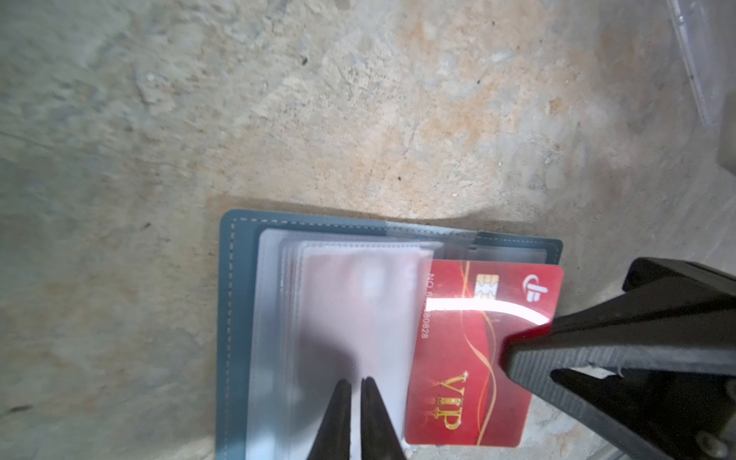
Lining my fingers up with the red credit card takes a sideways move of 55 millimetres to the right.
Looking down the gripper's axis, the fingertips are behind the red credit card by 20 millimetres.
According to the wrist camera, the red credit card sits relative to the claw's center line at 23 millimetres up.
